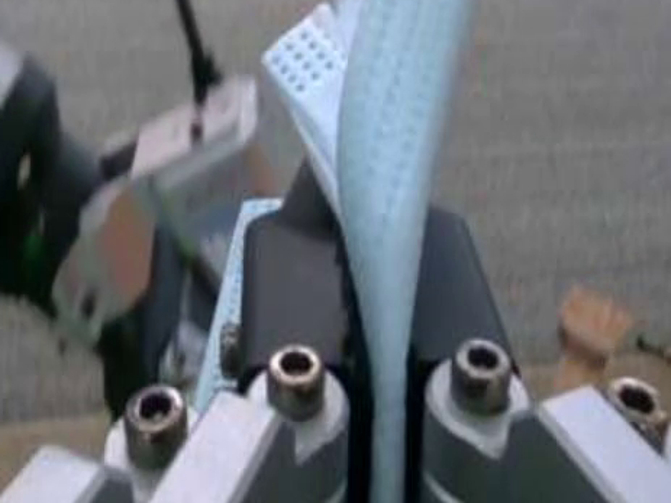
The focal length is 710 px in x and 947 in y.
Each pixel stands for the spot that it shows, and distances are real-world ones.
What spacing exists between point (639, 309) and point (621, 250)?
78 mm

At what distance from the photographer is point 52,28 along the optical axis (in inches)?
39.20

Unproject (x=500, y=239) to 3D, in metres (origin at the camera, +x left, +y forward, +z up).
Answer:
(-0.193, 0.849, 0.012)

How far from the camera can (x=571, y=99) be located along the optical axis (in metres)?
1.06

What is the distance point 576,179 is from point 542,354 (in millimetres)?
268

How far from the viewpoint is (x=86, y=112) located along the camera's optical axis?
890 millimetres

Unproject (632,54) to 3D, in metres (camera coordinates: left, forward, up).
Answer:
(-0.479, 1.165, 0.242)

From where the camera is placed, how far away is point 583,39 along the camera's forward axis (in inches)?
46.17

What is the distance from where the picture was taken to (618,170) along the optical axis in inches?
37.97

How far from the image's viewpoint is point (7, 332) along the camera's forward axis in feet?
2.23

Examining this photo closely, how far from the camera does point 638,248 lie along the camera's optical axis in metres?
0.87

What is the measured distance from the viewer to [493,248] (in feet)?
2.76
